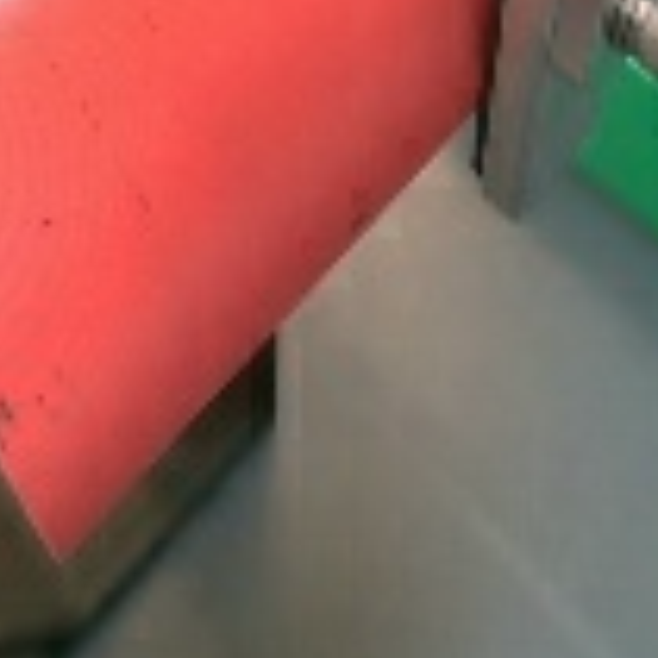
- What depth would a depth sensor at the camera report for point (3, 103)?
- Looks like 107 mm.
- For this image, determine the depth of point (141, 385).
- I'd estimate 112 mm.
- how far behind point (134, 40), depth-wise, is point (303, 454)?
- By about 206 mm.
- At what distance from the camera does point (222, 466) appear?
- I'd say 306 mm.
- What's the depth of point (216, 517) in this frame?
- About 304 mm from the camera.
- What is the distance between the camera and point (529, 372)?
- It's roughly 333 mm from the lens.
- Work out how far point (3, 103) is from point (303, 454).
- Around 215 mm.
